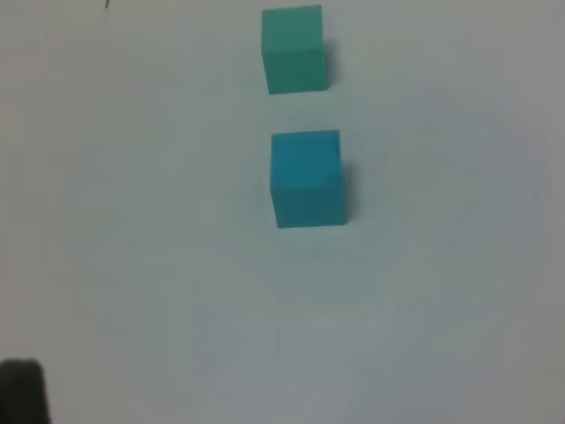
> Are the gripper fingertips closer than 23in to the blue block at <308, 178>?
Yes
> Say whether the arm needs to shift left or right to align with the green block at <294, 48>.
Right
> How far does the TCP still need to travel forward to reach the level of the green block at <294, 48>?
Approx. 13.4in
